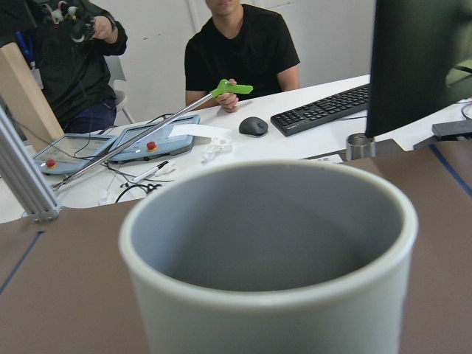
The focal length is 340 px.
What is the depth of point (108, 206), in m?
0.729
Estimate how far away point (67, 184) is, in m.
1.051
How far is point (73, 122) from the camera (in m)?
1.519
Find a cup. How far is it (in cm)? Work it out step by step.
Pixel: (359, 145)
Endpoints: (346, 147), (375, 143)
Size in pixels = √((375 - 346)² + (147 - 143)²) = 29 px
Physical size ≈ 5.8 cm
Distance from the camera = focal length × physical size / size in pixels = 340 × 5.8 / 29 = 68.0 cm
